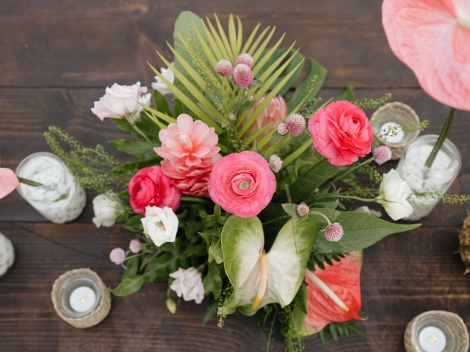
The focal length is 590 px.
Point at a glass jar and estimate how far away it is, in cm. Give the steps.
Position in the image: (427, 174)
Edge pixels: (416, 219), (438, 136)
Apparent span = √((438 - 416)² + (219 - 136)²) = 86 px
Physical span ≈ 12.2 cm
Depth = focal length × physical span / apparent span = 590 × 12.2 / 86 = 83.7 cm
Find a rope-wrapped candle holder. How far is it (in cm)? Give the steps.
Position in the image: (81, 298)
Edge pixels: (60, 276), (101, 320)
Apparent span = √((101 - 60)² + (320 - 276)²) = 60 px
Physical span ≈ 8.7 cm
Depth = focal length × physical span / apparent span = 590 × 8.7 / 60 = 85.5 cm
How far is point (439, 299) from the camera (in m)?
0.891
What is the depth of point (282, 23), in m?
1.007
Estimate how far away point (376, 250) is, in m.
0.907
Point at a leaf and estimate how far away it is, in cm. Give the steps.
Position in the image: (359, 232)
Edge pixels: (315, 243), (420, 224)
Apparent span = √((420 - 315)² + (243 - 224)²) = 107 px
Physical span ≈ 12.2 cm
Depth = focal length × physical span / apparent span = 590 × 12.2 / 107 = 67.3 cm
